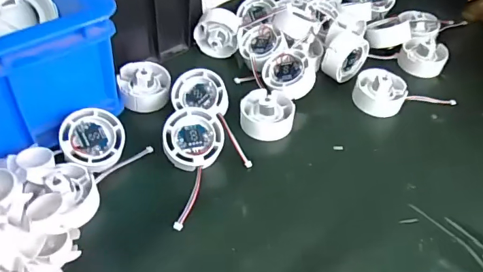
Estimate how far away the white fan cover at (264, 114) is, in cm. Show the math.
Endpoints: (239, 114), (295, 114)
Physical size ≈ 5.7 cm
Apparent size = 295 - 239 = 56 px
Focal length ≈ 410 px
Depth = focal length · physical size / apparent size = 410 · 5.7 / 56 = 41.7 cm
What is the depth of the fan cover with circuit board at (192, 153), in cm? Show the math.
Endpoints: (223, 127), (173, 225)
Physical size ≈ 9.8 cm
Apparent size = √((223 - 173)² + (225 - 127)²) = 110 px
Depth = focal length · physical size / apparent size = 410 · 9.8 / 110 = 36.5 cm
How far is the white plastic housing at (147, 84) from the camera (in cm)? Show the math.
Endpoints: (116, 81), (171, 81)
Physical size ≈ 5.8 cm
Apparent size = 171 - 116 = 55 px
Depth = focal length · physical size / apparent size = 410 · 5.8 / 55 = 43.2 cm
